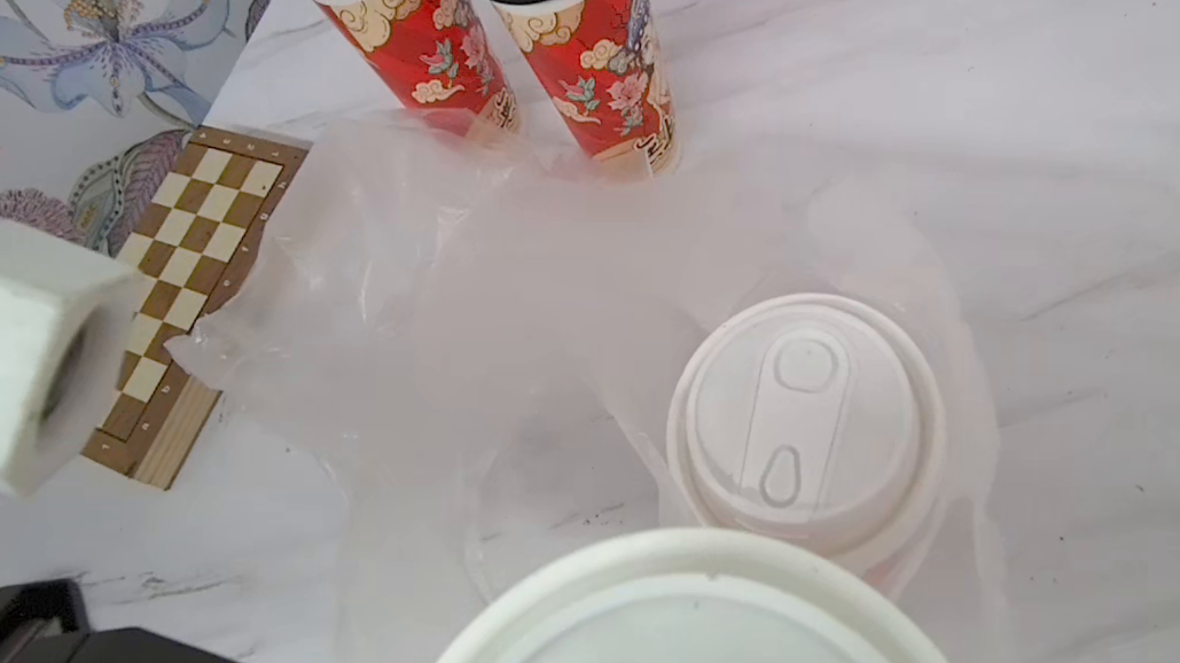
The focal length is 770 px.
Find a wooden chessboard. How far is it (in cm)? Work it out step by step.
Pixel: (198, 232)
Endpoints: (116, 470), (237, 134)
Size in pixels = √((237 − 116)² + (470 − 134)²) = 357 px
Real size ≈ 24.5 cm
Distance = focal length × real size / size in pixels = 770 × 24.5 / 357 = 52.8 cm
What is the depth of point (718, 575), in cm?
9.8
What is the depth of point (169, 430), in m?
0.506
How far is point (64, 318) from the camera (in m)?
0.098
